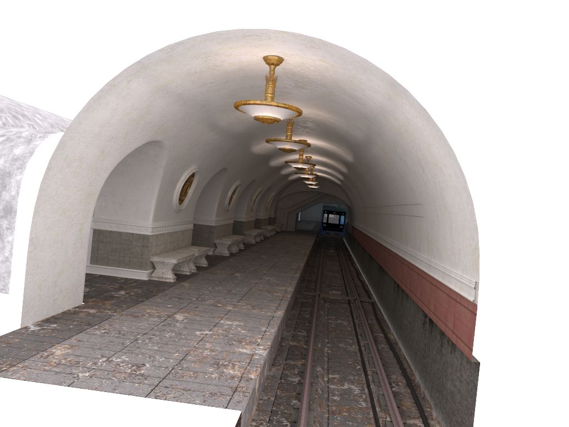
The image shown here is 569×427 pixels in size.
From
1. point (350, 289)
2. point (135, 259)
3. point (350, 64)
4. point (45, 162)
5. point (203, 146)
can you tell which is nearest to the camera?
point (350, 64)

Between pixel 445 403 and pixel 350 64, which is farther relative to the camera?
pixel 445 403

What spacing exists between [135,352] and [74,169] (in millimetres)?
2778

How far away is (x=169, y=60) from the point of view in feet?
21.5

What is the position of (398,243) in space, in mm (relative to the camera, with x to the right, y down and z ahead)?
(2846, 758, 12341)

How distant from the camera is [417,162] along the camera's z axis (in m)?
7.92

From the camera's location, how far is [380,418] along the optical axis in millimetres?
7138

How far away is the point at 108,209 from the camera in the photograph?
10684 mm

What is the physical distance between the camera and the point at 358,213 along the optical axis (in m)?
28.5

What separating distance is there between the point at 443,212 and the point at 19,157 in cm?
696

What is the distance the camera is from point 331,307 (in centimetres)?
1543

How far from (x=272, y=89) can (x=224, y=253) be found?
10225mm

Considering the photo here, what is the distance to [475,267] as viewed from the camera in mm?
5936

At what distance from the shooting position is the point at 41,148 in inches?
331

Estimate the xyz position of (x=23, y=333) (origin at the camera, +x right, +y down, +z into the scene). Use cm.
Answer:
(-323, 148, 610)

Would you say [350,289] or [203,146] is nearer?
[203,146]

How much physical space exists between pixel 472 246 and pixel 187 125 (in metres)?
5.84

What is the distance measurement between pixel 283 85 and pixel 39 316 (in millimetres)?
5337

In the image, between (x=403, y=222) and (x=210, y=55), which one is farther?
(x=403, y=222)

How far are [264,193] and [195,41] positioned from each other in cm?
2193

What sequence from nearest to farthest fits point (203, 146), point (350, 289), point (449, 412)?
point (449, 412), point (203, 146), point (350, 289)

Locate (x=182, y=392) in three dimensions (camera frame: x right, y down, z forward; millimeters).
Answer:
(-986, 1732, 4764)

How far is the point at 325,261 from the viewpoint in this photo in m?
28.7
